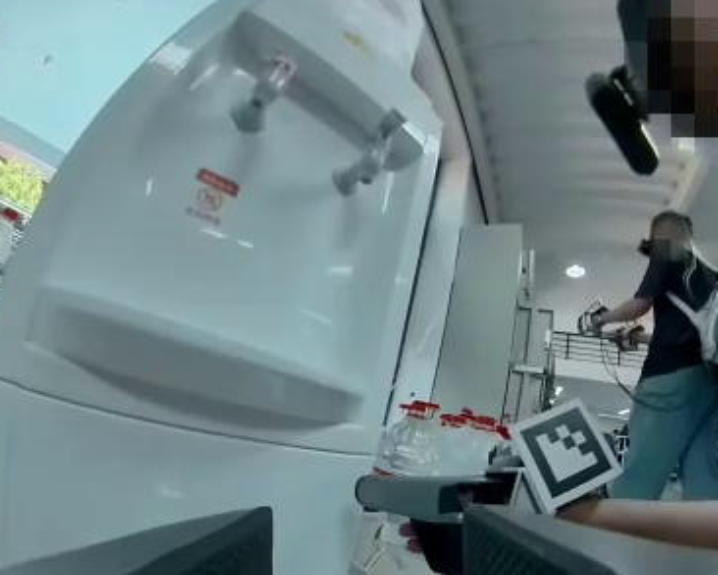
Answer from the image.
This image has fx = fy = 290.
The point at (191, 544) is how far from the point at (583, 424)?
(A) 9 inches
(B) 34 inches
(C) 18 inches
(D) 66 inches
A
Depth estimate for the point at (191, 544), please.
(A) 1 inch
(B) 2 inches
B
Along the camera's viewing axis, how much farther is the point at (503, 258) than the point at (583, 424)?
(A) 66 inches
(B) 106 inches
A
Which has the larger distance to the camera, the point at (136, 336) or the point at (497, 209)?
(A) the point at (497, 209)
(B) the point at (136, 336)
A
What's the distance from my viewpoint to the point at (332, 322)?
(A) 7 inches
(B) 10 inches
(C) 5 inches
B
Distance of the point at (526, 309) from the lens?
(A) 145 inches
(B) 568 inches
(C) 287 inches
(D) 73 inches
D
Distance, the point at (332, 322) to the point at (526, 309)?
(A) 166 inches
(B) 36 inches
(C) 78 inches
C
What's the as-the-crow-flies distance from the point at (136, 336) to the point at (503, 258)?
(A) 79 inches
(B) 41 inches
A
